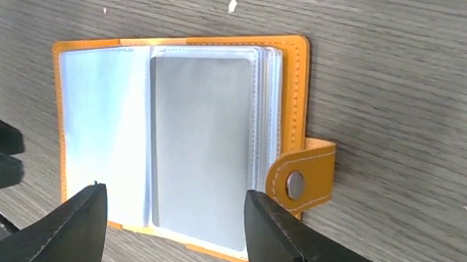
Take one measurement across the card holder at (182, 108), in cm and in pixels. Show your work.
Actual size ≈ 10.2 cm
Opposite edges: (192, 37), (197, 250)
Size in the image = sqrt((197 - 192)^2 + (250 - 37)^2) = 213 px
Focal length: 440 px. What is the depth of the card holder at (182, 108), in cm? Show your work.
Distance from the camera = focal length * actual size / size in the image = 440 * 10.2 / 213 = 21.1 cm
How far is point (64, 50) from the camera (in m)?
0.260
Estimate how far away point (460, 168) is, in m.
0.150
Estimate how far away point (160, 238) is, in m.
0.243
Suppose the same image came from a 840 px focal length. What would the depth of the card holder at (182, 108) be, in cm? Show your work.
Distance from the camera = focal length * actual size / size in the image = 840 * 10.2 / 213 = 40.2 cm
